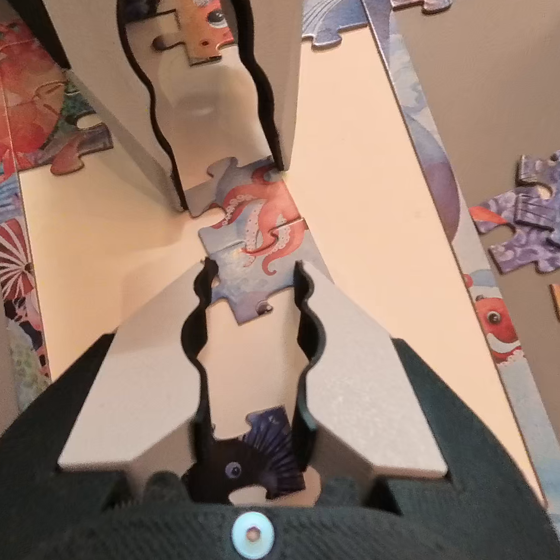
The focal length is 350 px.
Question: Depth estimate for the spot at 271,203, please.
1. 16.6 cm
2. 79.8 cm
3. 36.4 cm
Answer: 1

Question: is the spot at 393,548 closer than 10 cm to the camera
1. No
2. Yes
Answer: 2

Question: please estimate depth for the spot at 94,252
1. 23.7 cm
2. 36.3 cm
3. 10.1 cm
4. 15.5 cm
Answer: 4

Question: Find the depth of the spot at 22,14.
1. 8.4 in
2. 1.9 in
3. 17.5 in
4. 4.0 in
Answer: 4

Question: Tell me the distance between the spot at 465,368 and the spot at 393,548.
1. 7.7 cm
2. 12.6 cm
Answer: 2

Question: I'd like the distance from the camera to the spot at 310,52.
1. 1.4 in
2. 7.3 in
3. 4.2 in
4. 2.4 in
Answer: 2

